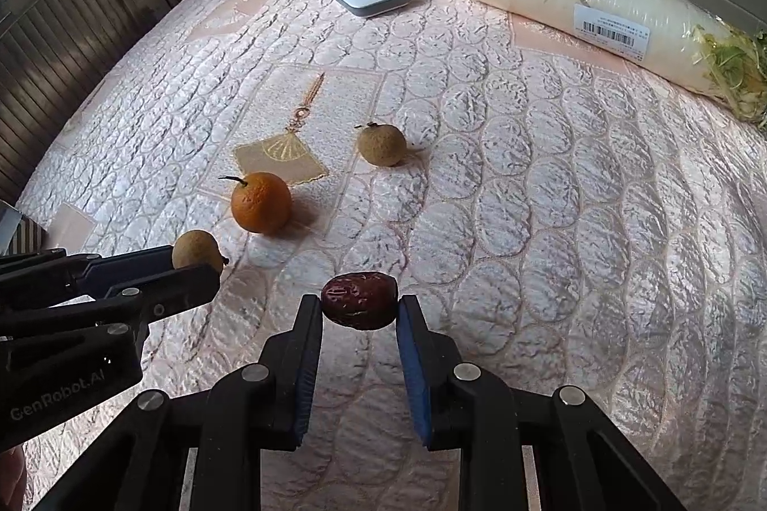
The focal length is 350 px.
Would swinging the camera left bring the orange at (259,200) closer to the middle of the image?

yes

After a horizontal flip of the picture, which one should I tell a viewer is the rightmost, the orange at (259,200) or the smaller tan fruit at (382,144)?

the orange

